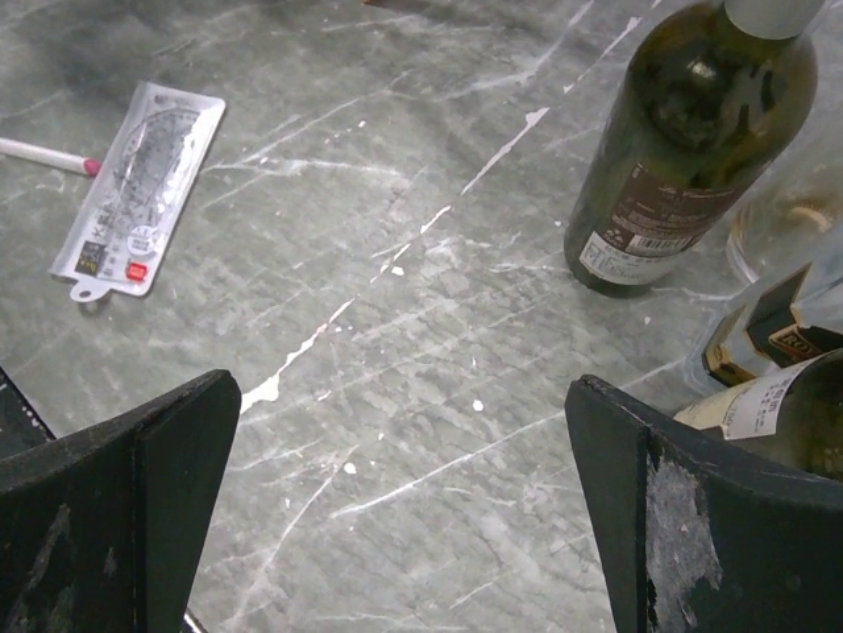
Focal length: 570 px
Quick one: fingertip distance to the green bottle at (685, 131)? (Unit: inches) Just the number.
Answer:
6.5
